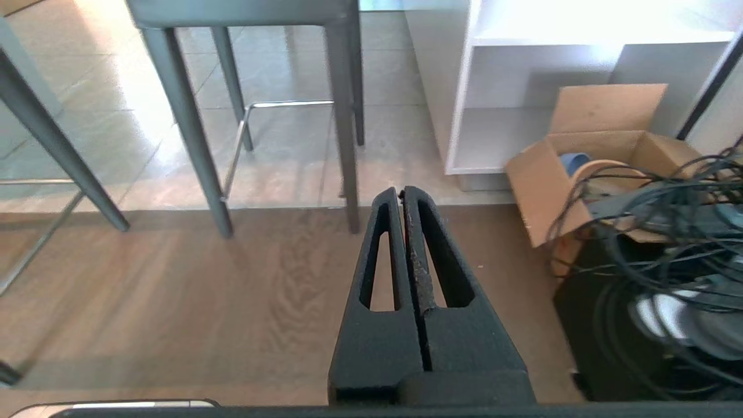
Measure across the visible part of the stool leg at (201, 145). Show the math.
Physical size ≈ 45.9 cm
Edge pixels: (156, 29), (229, 215)
Size in pixels = √((229 − 156)² + (215 − 29)²) = 200 px
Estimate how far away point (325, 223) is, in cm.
105.1
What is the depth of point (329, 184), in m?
1.175
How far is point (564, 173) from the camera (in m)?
0.830
